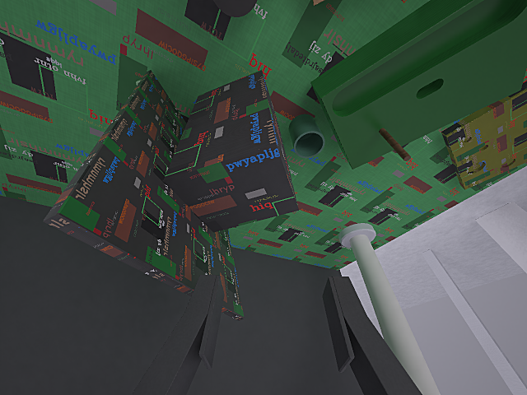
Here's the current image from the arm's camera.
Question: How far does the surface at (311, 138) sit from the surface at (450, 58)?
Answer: approx. 16.6cm

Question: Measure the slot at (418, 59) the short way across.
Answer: approx. 3.4cm

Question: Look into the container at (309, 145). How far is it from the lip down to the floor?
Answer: approx. 4.5cm

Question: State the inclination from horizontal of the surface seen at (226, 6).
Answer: approx. 0 deg

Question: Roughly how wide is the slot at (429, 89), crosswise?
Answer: approx. 1.4cm

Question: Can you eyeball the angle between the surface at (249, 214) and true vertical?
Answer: approx. 90 deg

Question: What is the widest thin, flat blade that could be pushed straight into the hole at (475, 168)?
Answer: approx. 2.9cm

